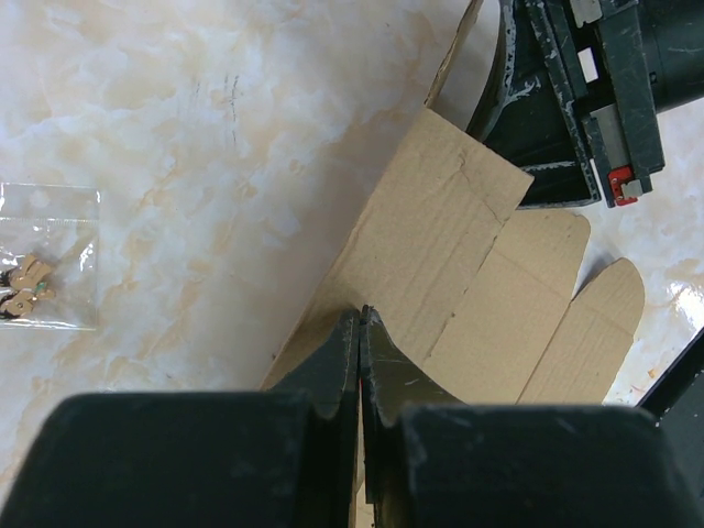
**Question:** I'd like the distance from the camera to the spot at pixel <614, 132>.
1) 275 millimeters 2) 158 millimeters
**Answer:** 2) 158 millimeters

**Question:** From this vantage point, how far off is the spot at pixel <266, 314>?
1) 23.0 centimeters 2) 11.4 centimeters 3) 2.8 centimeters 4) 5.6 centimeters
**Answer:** 1) 23.0 centimeters

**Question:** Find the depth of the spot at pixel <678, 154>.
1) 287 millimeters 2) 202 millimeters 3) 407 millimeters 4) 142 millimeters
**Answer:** 1) 287 millimeters

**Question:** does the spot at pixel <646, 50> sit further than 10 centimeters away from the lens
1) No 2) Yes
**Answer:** 2) Yes

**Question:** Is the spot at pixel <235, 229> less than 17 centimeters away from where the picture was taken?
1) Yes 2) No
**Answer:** 2) No

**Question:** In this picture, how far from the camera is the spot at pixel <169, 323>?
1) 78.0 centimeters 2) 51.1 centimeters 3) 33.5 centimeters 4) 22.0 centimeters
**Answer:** 4) 22.0 centimeters

